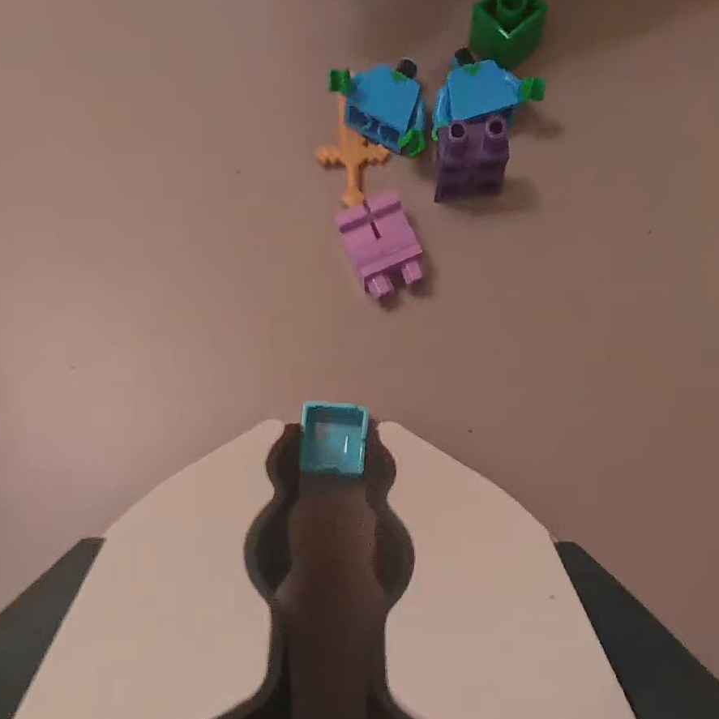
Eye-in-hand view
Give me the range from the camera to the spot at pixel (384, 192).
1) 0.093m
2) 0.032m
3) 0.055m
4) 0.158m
4) 0.158m
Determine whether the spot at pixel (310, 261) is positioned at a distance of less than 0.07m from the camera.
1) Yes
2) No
2) No
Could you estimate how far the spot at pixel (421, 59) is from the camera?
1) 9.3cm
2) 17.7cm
2) 17.7cm
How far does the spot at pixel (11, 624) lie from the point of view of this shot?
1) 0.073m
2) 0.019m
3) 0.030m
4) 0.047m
1) 0.073m
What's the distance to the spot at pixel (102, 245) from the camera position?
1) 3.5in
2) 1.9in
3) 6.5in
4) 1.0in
3) 6.5in
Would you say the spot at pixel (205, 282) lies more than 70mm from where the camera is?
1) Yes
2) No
1) Yes
